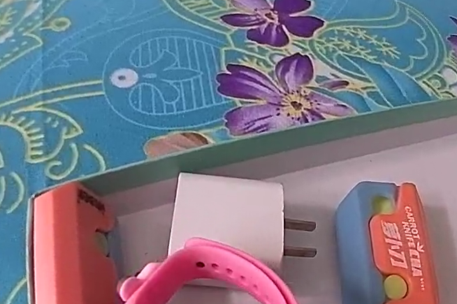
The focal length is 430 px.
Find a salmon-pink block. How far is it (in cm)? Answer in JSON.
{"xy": [67, 266], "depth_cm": 13.7}
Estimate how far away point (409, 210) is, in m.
0.17
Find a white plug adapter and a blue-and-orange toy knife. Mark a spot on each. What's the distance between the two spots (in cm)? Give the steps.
White plug adapter: at (228, 224), depth ≈ 16.0 cm
Blue-and-orange toy knife: at (385, 262), depth ≈ 16.0 cm
Gap in the image plane ≈ 6.5 cm
Depth gap = 16.0 - 16.0 = 0.0 cm
Distance = sqrt(gap in the image plane^2 + depth gap^2) = sqrt(6.5^2 + 0.0^2) = 6.5 cm
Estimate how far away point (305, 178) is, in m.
0.20
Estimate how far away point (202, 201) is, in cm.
16.4
